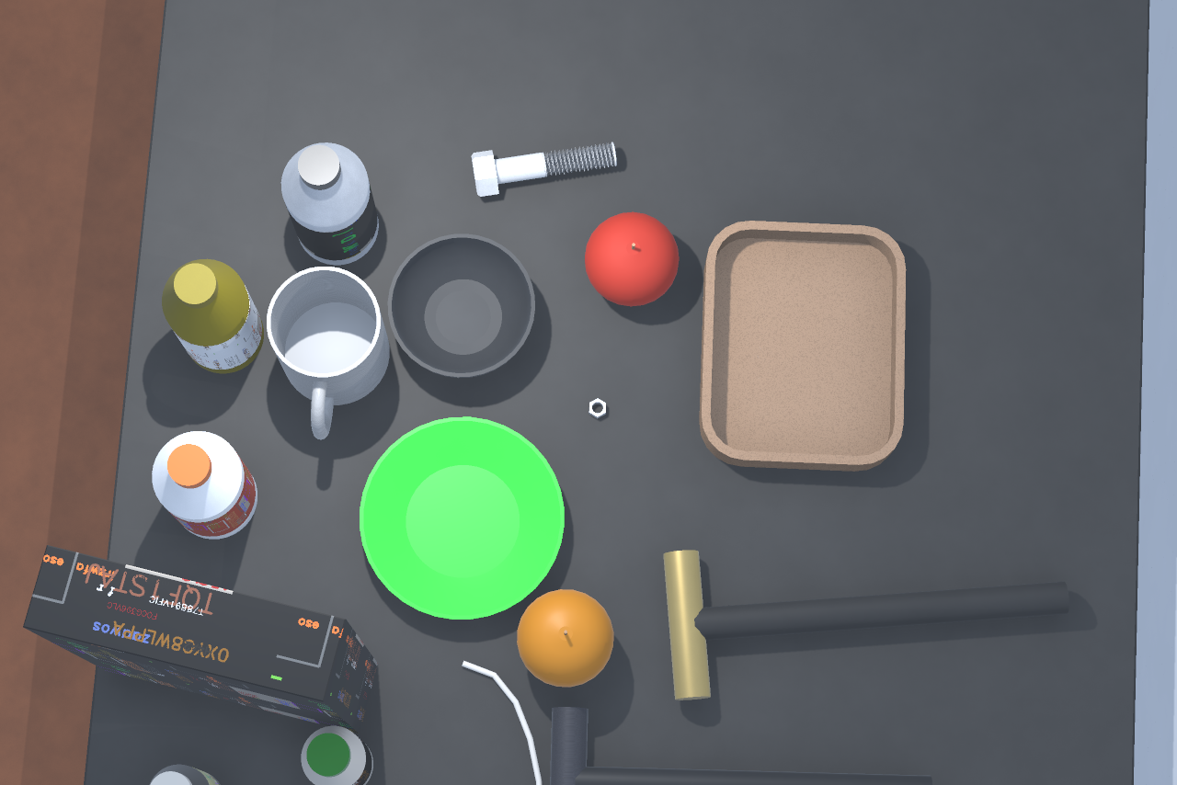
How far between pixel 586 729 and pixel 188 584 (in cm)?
39.0

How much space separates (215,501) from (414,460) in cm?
17.4

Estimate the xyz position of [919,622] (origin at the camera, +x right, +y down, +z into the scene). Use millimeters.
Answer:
(249, 173, 1884)

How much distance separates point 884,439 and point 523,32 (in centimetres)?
43.1

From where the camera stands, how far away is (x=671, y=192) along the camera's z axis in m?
1.97

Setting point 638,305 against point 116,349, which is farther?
point 116,349

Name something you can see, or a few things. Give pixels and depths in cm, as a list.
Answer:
- box (202, 638): 159.0 cm
- bottle (337, 757): 174.7 cm

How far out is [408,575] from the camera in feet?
6.20

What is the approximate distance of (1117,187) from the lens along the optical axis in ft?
6.47

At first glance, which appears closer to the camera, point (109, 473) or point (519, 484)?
point (519, 484)

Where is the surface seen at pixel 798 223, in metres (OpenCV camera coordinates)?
(0.162, -0.130, 1.934)

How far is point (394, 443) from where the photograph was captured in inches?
74.82

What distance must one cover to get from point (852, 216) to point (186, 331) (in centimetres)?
52.9

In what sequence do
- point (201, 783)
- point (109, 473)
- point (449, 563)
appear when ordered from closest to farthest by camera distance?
point (201, 783) → point (449, 563) → point (109, 473)

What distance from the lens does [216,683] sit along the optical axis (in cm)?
167.8

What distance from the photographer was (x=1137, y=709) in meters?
2.05

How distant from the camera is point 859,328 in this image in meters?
1.94

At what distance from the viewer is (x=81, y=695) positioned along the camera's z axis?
102.37 inches
